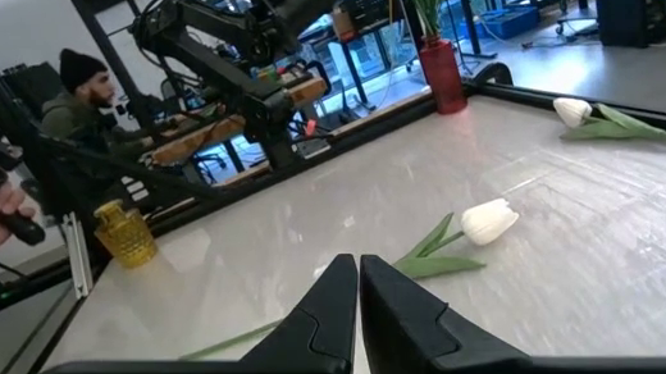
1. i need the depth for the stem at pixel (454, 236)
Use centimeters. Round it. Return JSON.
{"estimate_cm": 38}
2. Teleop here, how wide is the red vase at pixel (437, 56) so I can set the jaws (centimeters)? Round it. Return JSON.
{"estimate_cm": 5}
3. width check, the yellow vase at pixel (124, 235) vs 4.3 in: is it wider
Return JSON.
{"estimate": false}
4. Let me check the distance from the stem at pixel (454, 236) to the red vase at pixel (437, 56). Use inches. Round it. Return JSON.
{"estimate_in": 14}
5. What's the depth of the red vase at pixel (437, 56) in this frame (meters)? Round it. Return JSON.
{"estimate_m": 0.63}
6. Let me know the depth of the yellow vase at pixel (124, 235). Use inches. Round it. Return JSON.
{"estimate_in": 25}
